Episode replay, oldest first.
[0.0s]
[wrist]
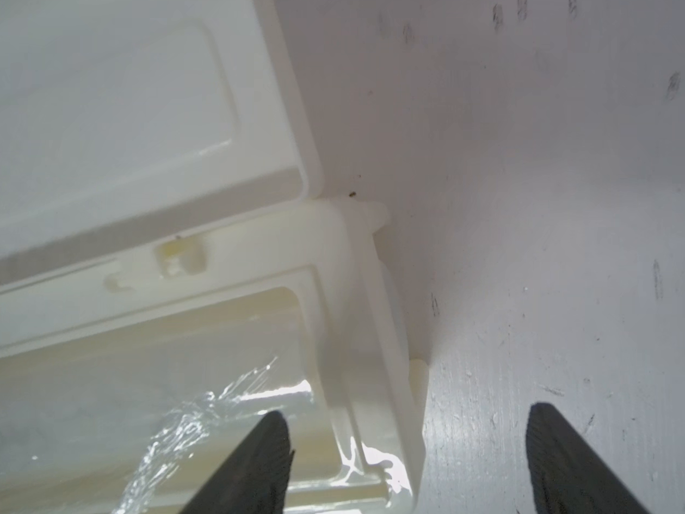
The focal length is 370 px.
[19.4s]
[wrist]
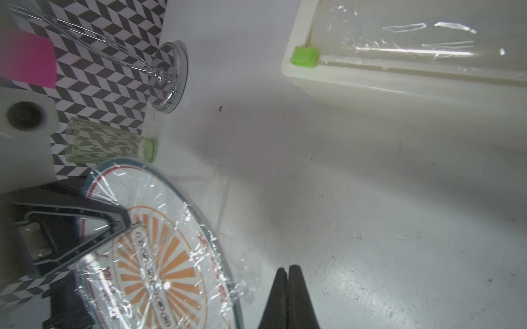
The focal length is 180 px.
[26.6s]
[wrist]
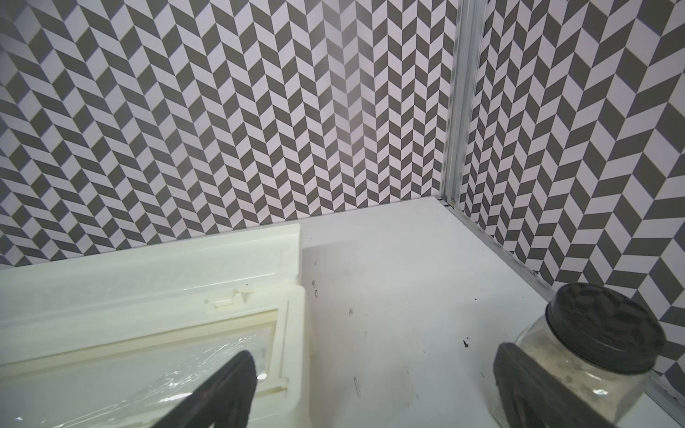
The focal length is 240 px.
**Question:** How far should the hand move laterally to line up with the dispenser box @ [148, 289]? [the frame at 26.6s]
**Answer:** left: 241 millimetres

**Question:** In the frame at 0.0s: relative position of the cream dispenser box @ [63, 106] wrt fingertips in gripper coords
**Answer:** left: 132 millimetres, up: 58 millimetres, forward: 90 millimetres

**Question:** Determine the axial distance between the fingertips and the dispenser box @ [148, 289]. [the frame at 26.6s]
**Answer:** 151 millimetres

